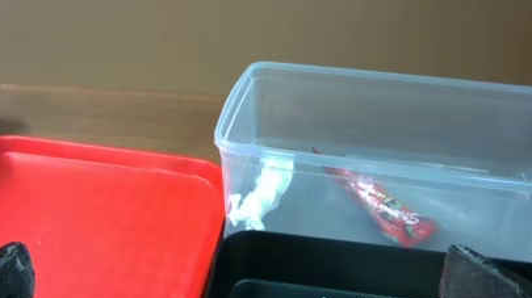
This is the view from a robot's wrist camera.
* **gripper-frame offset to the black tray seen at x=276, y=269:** right: 3 cm, down: 17 cm, forward: 17 cm
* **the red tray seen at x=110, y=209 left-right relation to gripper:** left
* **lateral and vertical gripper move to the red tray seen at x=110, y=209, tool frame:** left: 12 cm, down: 18 cm
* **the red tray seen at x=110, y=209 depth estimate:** 39 cm
